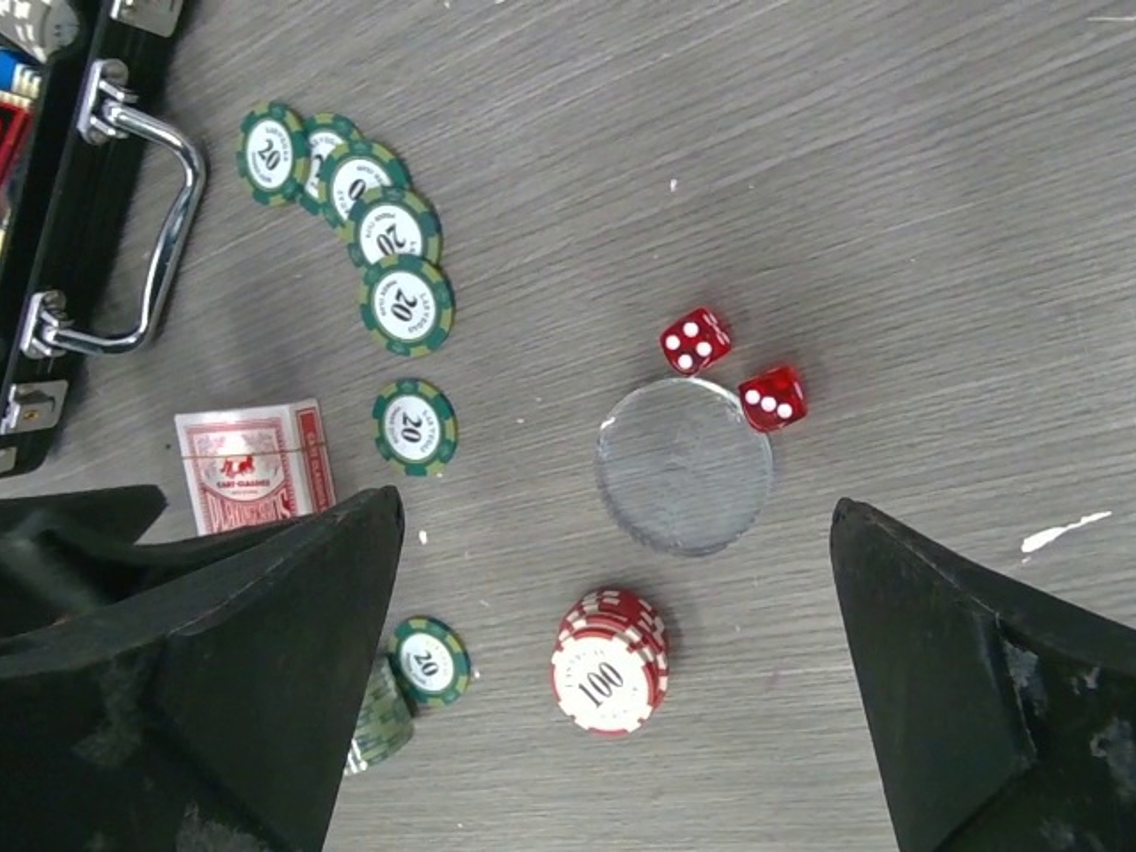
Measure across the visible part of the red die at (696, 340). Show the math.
Actual size: about 2.1 cm
Edge pixels: (669, 359), (722, 323)
Size in pixels = sqrt((722 - 669)^2 + (359 - 323)^2) = 64 px
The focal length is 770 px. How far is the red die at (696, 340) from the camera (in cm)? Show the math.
Depth = focal length * actual size / size in pixels = 770 * 2.1 / 64 = 25.3 cm
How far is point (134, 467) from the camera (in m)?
0.375
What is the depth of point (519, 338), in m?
0.288
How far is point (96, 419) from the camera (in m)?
0.378
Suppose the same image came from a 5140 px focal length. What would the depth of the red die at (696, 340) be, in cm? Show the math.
Depth = focal length * actual size / size in pixels = 5140 * 2.1 / 64 = 168.7 cm
